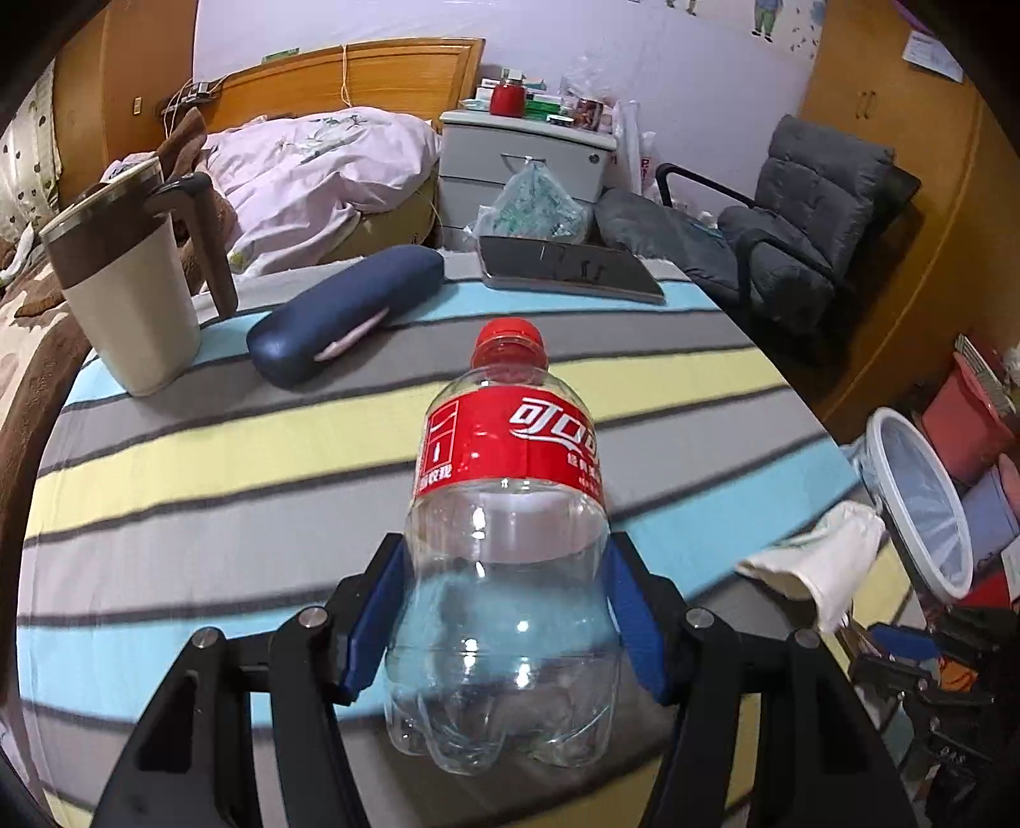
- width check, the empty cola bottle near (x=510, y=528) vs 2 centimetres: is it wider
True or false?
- True
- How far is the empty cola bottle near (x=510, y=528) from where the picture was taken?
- It's 9.1 centimetres away.
